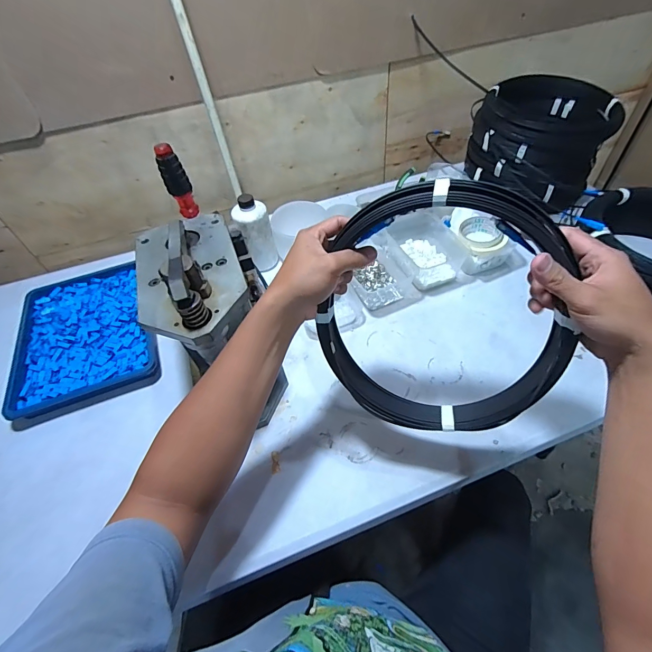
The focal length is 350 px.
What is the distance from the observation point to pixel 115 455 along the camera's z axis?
55.1 cm

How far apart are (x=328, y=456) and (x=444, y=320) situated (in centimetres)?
33.3

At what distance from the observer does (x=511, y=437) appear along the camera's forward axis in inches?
19.75

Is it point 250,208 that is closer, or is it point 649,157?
point 250,208

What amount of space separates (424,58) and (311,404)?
35.63 inches

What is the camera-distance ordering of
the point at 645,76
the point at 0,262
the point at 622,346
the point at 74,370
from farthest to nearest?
the point at 645,76 > the point at 0,262 > the point at 74,370 > the point at 622,346

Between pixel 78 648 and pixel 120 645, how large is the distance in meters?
0.024

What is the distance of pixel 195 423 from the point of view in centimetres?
35.4

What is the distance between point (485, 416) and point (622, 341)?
15.8 centimetres

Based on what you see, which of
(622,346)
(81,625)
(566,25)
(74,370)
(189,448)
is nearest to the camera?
(81,625)

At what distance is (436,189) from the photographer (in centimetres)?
32.5

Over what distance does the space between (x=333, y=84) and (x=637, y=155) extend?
1191mm

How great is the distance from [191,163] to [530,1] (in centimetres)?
93.9

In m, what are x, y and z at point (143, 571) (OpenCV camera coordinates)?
(-0.140, 0.190, 0.273)

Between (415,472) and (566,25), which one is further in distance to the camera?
(566,25)

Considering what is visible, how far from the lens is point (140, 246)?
1.705ft

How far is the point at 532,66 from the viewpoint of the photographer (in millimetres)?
1031

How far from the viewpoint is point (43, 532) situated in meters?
0.485

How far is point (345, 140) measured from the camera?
0.974 metres

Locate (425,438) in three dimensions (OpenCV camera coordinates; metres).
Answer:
(0.147, 0.167, 0.513)

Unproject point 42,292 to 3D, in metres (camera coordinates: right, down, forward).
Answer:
(-0.589, -0.069, 0.743)

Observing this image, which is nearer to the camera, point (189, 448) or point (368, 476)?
point (189, 448)

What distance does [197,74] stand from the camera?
69.0cm
